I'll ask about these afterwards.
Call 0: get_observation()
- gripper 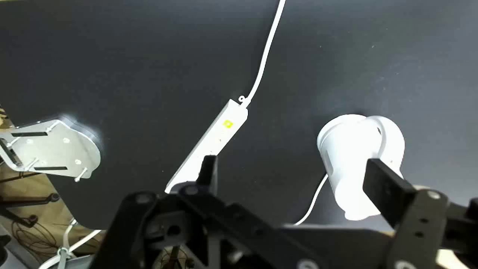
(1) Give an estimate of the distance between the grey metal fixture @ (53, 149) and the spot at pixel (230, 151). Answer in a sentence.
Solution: That's roughly 17.7 inches.
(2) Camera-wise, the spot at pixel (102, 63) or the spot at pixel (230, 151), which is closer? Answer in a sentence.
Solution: The spot at pixel (102, 63) is nearer.
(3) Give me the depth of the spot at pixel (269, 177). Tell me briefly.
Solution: 29.0 inches, roughly.
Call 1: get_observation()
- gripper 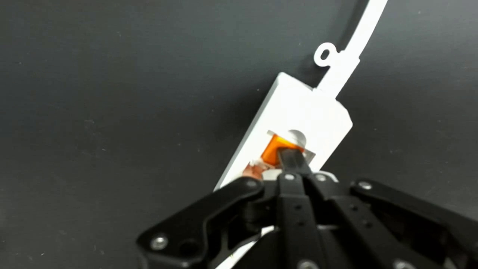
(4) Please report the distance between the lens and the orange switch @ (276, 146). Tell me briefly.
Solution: Maybe 6.6 inches.
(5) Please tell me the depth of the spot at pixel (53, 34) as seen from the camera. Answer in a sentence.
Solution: The depth is 7.9 inches.
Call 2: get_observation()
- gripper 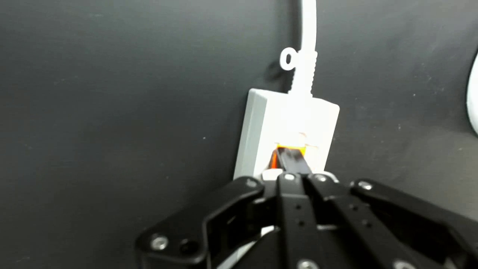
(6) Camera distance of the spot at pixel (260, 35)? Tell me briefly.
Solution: Around 7.2 inches.
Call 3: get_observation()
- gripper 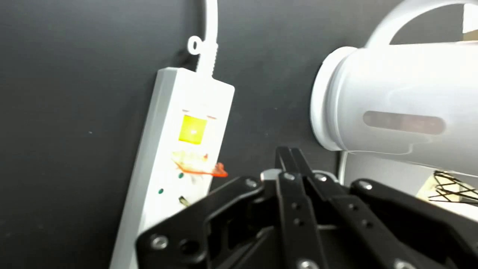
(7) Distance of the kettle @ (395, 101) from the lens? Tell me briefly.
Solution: 10.2 inches, roughly.
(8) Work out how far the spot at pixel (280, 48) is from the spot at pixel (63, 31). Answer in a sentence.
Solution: I'd say 7.6 inches.
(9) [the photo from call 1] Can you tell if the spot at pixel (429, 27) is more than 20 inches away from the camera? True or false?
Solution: False.
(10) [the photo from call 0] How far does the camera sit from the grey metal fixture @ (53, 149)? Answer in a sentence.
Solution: The grey metal fixture @ (53, 149) sits about 27.5 inches away.
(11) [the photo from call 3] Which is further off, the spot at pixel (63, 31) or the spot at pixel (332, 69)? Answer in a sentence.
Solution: The spot at pixel (332, 69) lies farther out.
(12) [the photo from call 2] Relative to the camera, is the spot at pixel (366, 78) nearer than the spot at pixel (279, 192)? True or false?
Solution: False.
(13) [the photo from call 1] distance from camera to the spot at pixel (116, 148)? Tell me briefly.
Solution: About 9.2 inches.
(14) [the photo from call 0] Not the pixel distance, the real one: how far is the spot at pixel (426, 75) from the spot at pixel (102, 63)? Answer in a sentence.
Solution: I'd say 26.3 inches.
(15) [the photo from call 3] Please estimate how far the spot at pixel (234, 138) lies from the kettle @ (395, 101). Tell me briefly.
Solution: About 6.2 inches, straight-line.
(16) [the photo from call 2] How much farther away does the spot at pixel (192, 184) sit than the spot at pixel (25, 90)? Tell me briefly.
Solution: Roughly 1.7 inches farther from the camera.
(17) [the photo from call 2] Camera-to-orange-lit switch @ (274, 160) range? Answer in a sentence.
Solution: That's 6.7 inches.
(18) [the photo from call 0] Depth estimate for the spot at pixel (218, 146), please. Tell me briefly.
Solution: 25.6 inches, roughly.
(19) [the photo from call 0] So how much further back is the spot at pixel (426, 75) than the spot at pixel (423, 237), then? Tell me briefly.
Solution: Something like 18.4 inches.
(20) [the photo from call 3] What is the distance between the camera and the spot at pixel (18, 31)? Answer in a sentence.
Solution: Its depth is about 6.3 inches.
